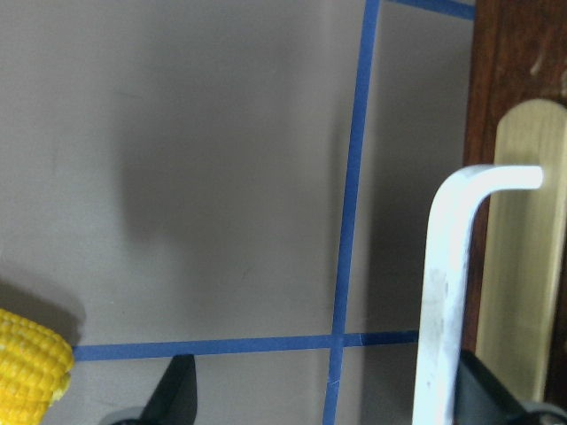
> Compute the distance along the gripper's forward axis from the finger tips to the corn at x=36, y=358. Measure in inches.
I'd say 1.6 inches.
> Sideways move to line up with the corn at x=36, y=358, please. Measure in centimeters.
Something like 13.7 centimeters left.
